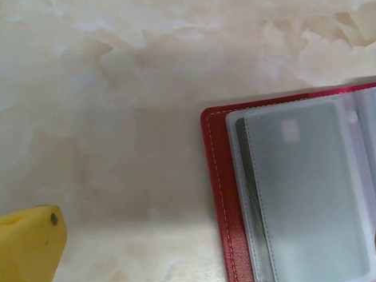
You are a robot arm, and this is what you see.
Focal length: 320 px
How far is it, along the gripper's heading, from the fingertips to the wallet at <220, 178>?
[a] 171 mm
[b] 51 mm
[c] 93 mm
[b] 51 mm
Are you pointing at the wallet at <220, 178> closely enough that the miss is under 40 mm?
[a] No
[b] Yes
[b] Yes
